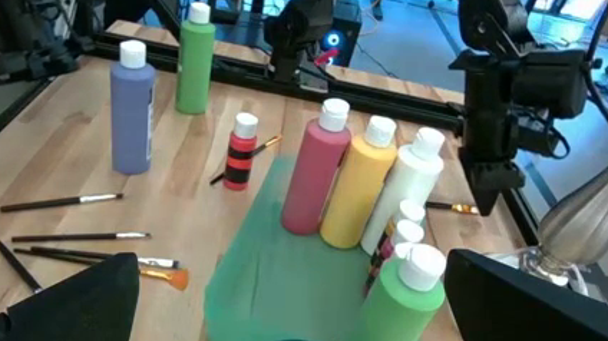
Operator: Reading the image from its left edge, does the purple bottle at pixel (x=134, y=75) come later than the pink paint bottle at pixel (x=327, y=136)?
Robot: no
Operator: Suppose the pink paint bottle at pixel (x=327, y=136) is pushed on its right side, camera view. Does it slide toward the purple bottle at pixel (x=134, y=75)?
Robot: yes
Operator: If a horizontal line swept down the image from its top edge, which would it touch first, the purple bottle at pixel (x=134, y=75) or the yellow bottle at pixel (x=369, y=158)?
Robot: the purple bottle
